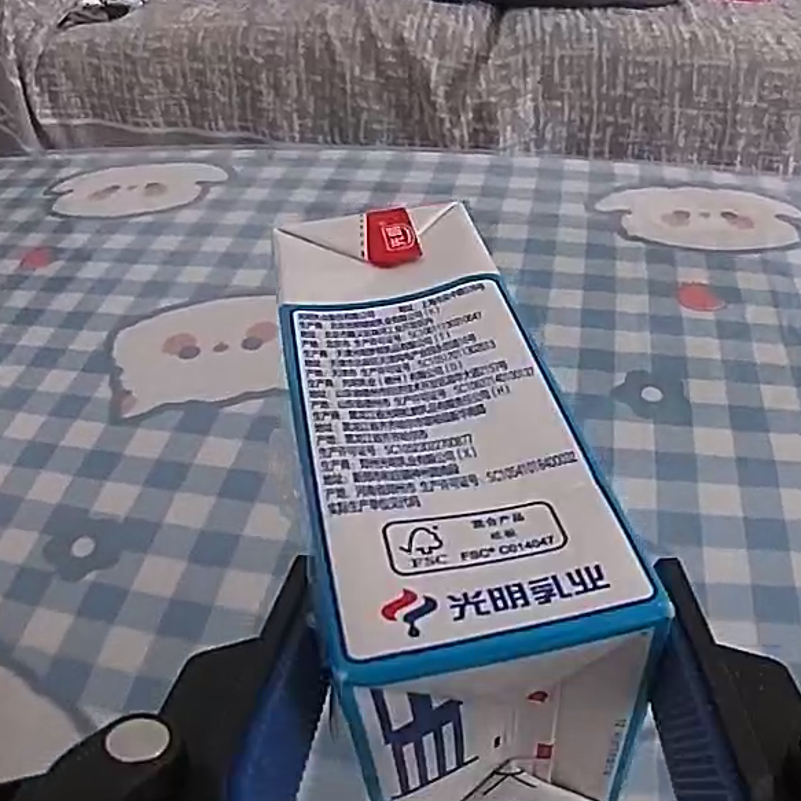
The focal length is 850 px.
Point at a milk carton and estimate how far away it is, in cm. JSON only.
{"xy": [492, 617], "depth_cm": 9.6}
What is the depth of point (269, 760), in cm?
7.8
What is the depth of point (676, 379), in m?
0.34
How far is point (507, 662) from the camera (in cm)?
9.5
